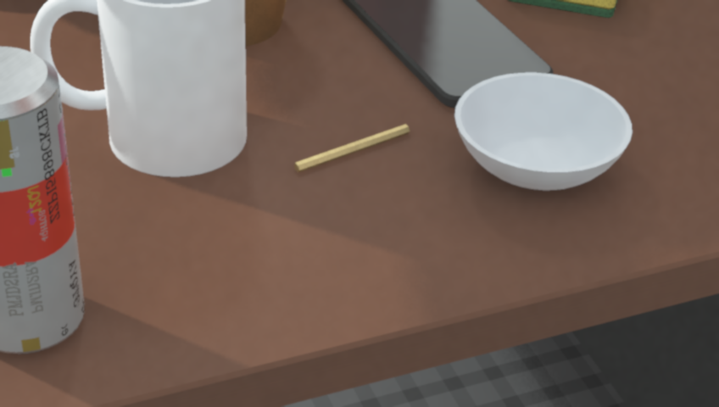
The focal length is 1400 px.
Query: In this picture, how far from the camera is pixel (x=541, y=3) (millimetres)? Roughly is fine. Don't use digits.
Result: Eight hundred ninety-six millimetres.
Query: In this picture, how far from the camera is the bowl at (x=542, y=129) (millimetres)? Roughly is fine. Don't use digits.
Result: Seven hundred seventy-eight millimetres.
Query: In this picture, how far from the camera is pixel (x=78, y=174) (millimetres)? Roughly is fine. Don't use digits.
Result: Seven hundred thirty-eight millimetres.
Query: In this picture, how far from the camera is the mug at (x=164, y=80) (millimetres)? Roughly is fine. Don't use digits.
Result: Seven hundred three millimetres.
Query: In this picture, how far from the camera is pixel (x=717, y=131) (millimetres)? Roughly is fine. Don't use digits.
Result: Seven hundred ninety-two millimetres.
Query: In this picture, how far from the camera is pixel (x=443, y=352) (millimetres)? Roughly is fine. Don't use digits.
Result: Six hundred sixty-nine millimetres.
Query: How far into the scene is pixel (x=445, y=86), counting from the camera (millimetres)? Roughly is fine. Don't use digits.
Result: Eight hundred four millimetres.
